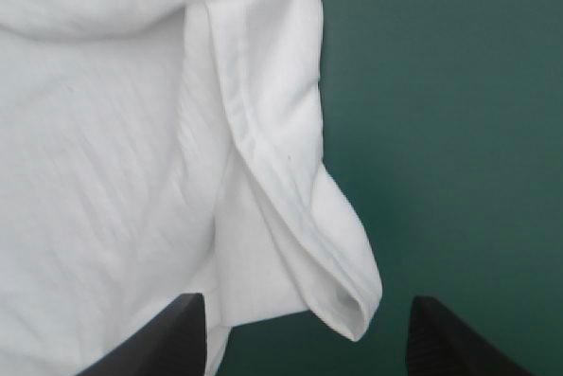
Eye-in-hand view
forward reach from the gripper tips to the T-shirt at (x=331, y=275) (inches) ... 4
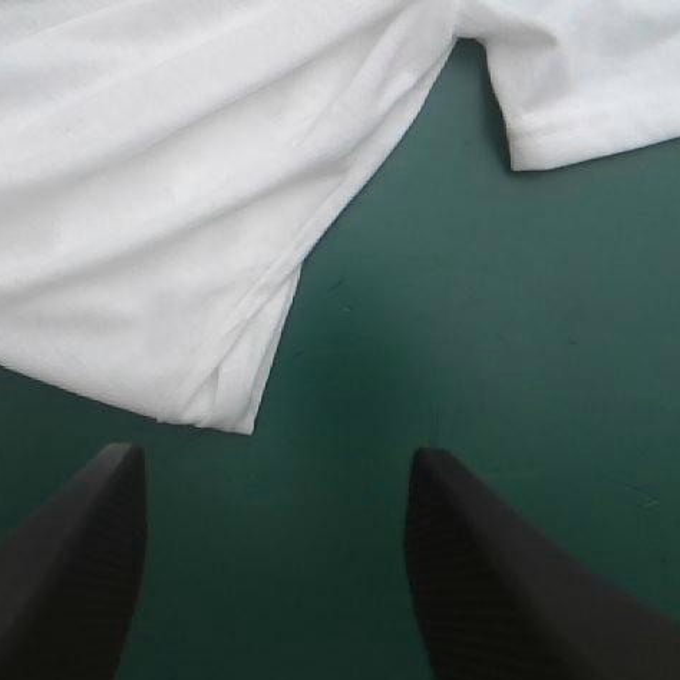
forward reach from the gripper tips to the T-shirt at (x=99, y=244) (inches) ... 6
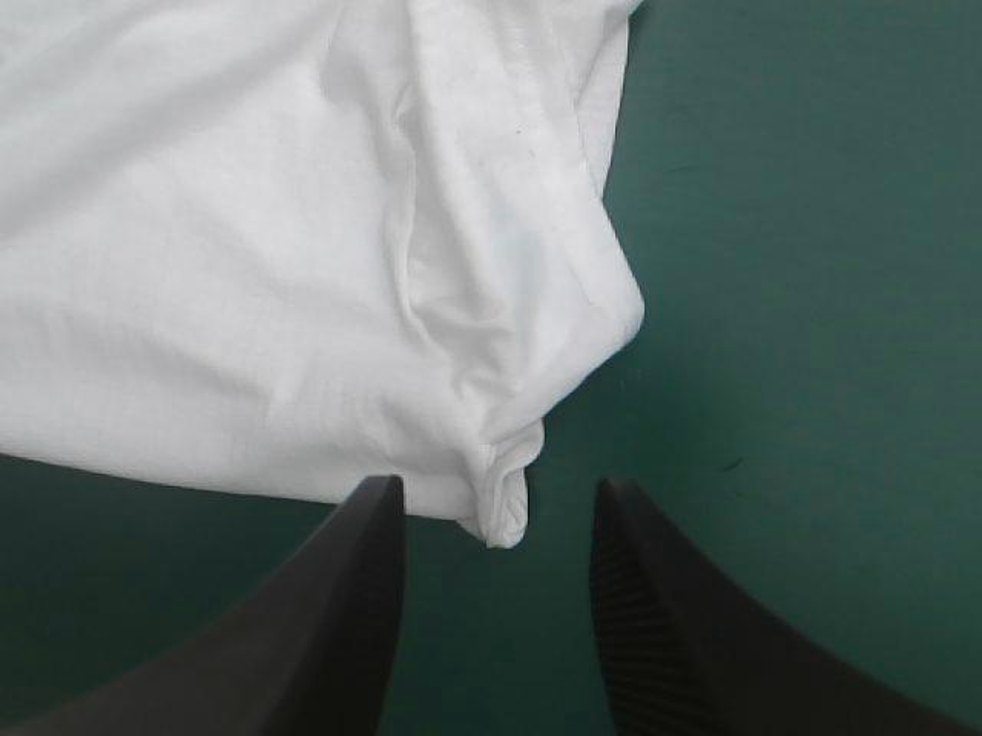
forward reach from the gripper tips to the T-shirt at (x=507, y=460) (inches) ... 5
